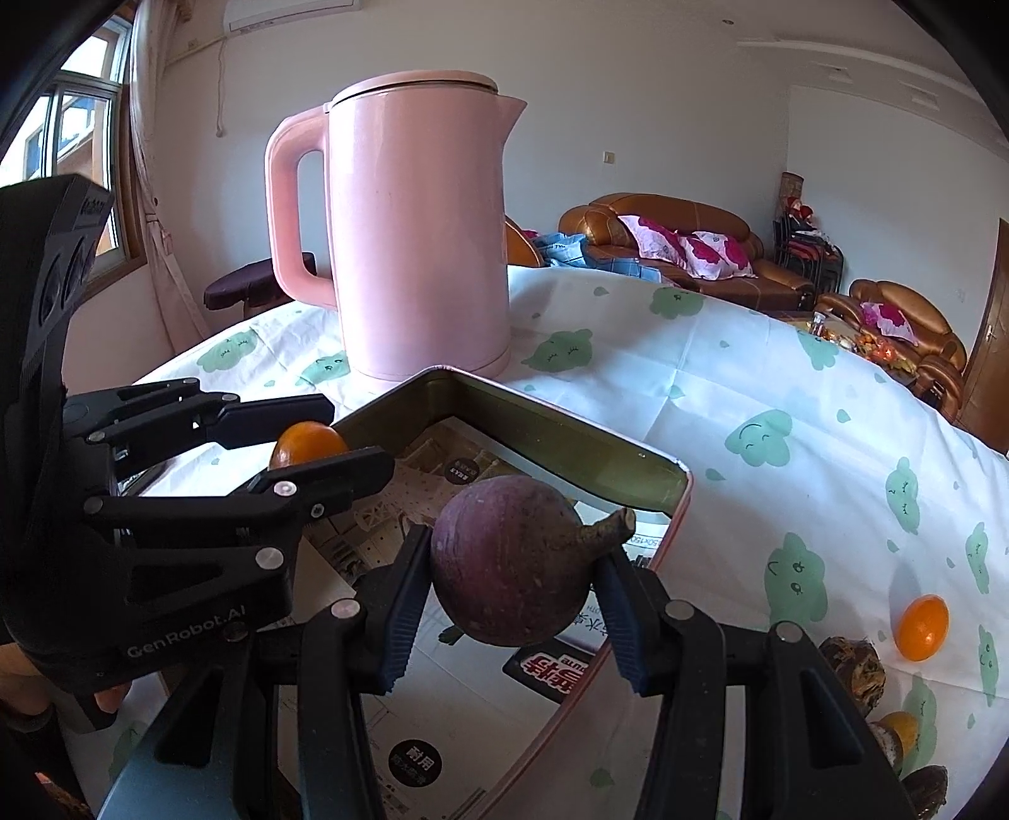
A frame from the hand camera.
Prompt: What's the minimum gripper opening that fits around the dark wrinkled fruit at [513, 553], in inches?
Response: approx. 1.8 in

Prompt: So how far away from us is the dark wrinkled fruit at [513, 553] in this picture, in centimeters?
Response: approx. 9.2 cm

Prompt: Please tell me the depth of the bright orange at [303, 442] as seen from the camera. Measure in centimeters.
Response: approx. 12.7 cm

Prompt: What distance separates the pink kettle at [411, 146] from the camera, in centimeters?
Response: approx. 17.7 cm

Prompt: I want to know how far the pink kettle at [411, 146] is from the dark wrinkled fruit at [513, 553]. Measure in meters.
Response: approx. 0.225 m

